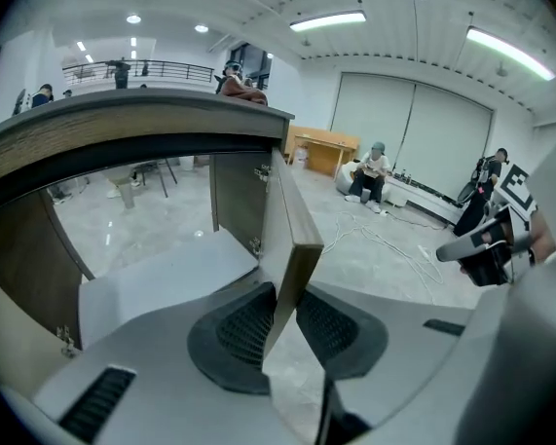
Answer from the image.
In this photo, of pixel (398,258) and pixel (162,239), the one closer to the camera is pixel (162,239).
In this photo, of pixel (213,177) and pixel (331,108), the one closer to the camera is pixel (213,177).
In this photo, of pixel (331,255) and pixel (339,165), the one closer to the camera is pixel (331,255).
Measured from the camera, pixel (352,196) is 80.1 inches away.
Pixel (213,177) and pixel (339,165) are 107.3 inches apart.
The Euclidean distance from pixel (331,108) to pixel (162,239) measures 161.0 inches.
